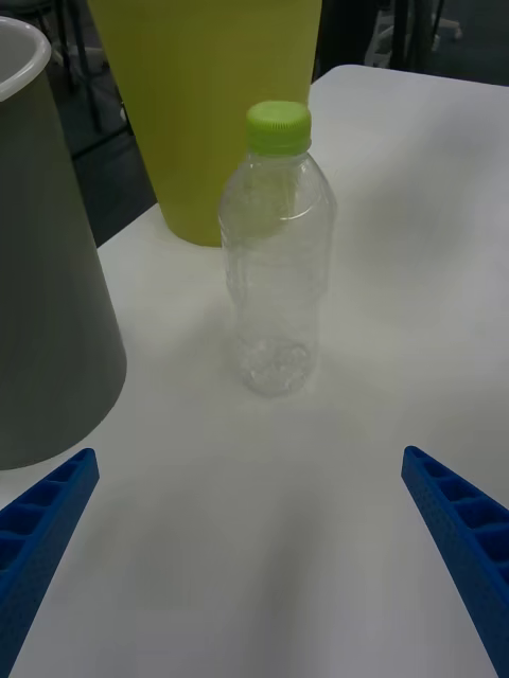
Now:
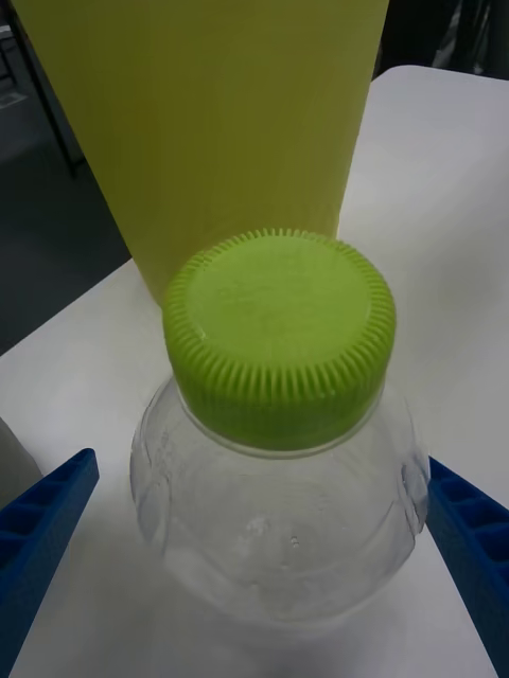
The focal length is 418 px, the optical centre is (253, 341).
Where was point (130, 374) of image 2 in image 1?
[164, 278]
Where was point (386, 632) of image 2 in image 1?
[343, 384]
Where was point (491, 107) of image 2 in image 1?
[408, 94]
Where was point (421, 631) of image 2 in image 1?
[363, 381]
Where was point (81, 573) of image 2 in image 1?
[154, 379]
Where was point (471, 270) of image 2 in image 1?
[391, 201]
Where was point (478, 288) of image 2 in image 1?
[396, 212]
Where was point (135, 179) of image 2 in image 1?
[168, 137]
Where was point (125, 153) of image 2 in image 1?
[163, 119]
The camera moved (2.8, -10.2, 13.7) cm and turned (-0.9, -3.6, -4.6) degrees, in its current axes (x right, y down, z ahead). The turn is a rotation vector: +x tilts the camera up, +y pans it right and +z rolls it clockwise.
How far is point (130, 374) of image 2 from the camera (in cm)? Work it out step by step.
Match in image 1: (164, 278)
Lens distortion: small
With the camera's turn undone = (164, 278) rotated by (0.9, 3.6, 4.6) degrees = (196, 266)
Disparity in y = 266 - 374 = -108 px
Pixels from centre = 266 - 341 = -75 px
Depth = (focal length * move down - pixels from centre * move ahead) / disparity = (418 * (-10.2) - (-75) * 13.7) / (-108) = (-4263.6 - (-1027.5)) / (-108) = -3236.1 / (-108) = 30.0 cm
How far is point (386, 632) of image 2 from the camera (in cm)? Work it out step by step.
Match in image 1: (343, 384)
Lens distortion: small
With the camera's turn undone = (343, 384) rotated by (0.9, 3.6, 4.6) degrees = (367, 386)
Disparity in y = 386 - 632 = -246 px
Pixels from centre = 386 - 341 = 45 px
Depth = (focal length * move down - pixels from centre * move ahead) / disparity = (418 * (-10.2) - 45 * 13.7) / (-246) = (-4263.6 - 616.5) / (-246) = -4880.1 / (-246) = 19.8 cm
